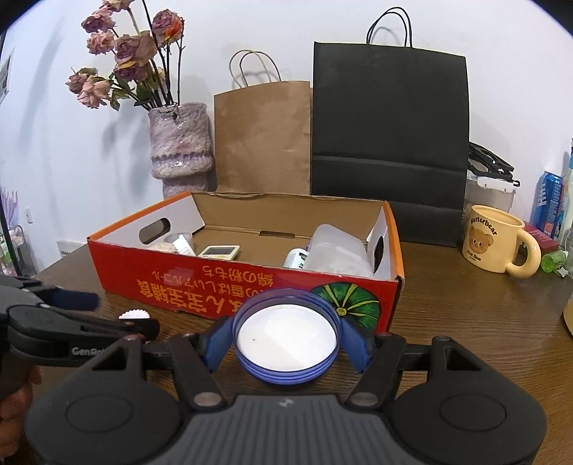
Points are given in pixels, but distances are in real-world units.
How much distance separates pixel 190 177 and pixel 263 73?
26.6 cm

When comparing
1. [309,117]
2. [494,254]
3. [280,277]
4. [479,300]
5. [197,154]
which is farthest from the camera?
[197,154]

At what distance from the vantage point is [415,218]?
1.267ft

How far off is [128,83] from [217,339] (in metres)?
0.610

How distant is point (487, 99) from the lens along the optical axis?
34.3 centimetres

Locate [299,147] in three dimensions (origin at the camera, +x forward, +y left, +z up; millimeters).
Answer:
(437, -21, 193)

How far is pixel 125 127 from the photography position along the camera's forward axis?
58.1 centimetres

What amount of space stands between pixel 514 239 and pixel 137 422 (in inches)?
16.73

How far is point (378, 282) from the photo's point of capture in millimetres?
165

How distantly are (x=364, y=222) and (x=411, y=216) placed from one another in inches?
3.45

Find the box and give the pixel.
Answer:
(250, 282)

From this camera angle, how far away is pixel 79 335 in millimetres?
100

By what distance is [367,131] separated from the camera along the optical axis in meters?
0.359

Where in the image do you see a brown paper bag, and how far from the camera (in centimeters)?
[263,135], 44.6 centimeters

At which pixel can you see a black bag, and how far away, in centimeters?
(389, 143), 35.6 centimeters

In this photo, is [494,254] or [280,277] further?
[494,254]

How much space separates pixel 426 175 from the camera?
35.6 cm

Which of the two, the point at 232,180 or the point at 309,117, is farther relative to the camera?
the point at 232,180

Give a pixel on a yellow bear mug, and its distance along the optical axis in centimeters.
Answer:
[497, 243], 28.6 centimeters

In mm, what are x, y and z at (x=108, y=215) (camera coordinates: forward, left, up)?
(732, 595, 144)

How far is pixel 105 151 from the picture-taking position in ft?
2.071
